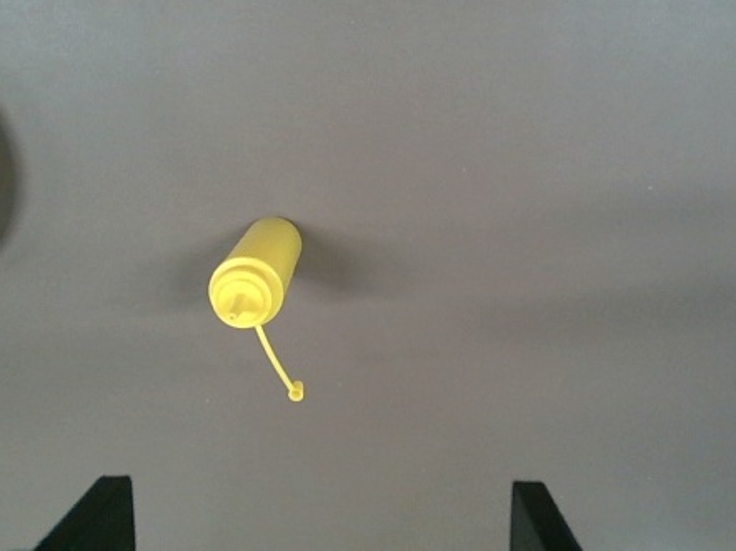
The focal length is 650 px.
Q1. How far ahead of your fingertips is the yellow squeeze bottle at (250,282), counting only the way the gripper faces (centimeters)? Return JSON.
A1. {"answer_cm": 24.3}

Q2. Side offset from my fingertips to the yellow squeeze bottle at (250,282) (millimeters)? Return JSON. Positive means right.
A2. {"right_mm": -62}

